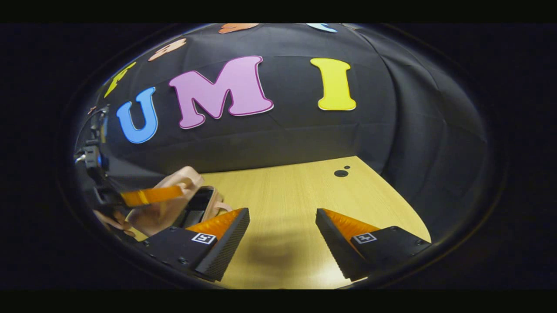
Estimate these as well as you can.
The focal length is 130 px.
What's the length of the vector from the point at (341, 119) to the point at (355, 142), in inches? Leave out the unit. 6.1
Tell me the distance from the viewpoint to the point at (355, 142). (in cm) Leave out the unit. 51.4
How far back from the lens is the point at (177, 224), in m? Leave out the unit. 0.282
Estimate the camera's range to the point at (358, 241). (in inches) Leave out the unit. 2.4
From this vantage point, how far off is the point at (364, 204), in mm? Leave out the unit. 322
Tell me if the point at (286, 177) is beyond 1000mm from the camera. No
